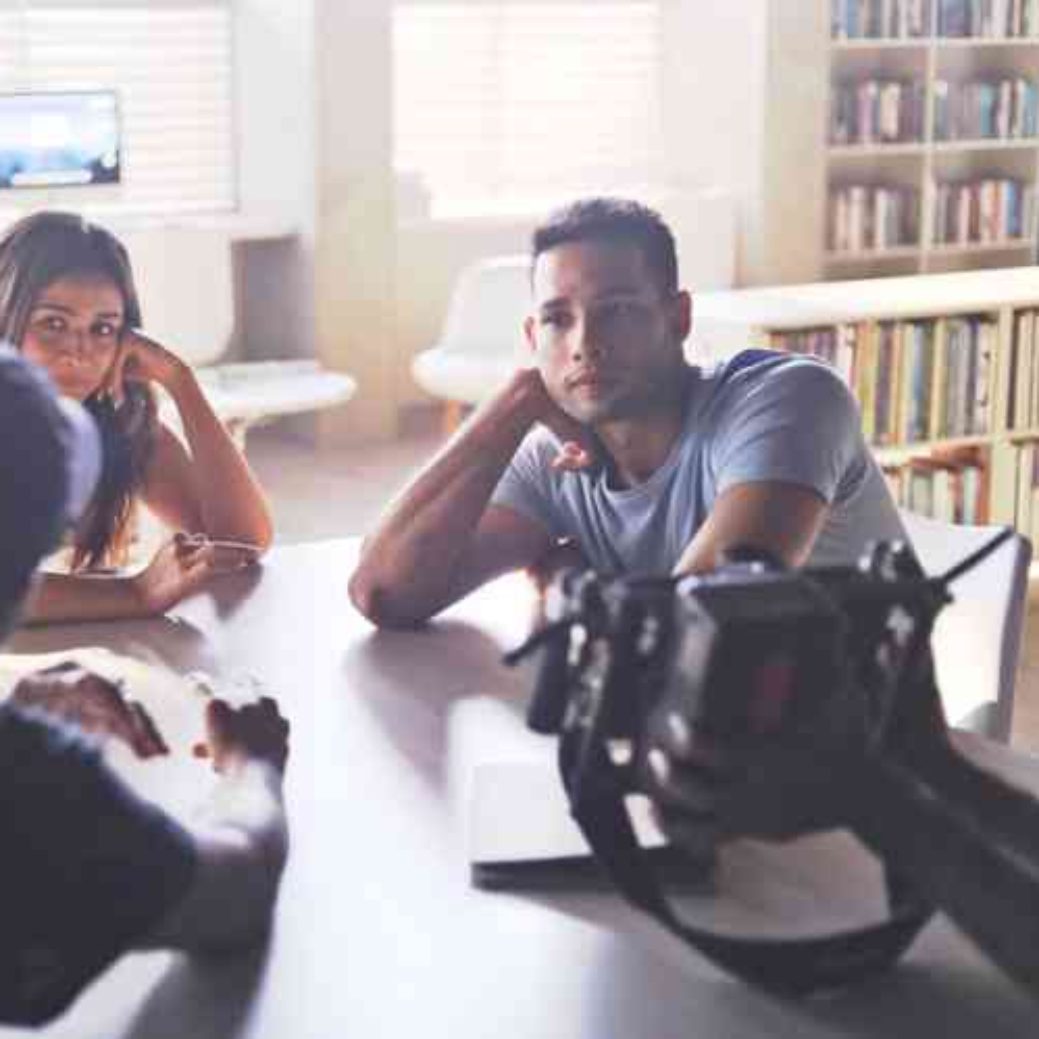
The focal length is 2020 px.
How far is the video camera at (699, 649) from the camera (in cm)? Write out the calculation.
Edges: (504, 660), (936, 617)
Real span ≈ 26.6 cm
Apparent span = √((936 - 504)² + (660 - 617)²) = 434 px
Depth = focal length × real span / apparent span = 2020 × 26.6 / 434 = 123.8 cm
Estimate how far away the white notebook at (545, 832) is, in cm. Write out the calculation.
Edges: (469, 864), (713, 864)
Real span ≈ 19.1 cm
Apparent span = 713 - 469 = 244 px
Depth = focal length × real span / apparent span = 2020 × 19.1 / 244 = 158.1 cm
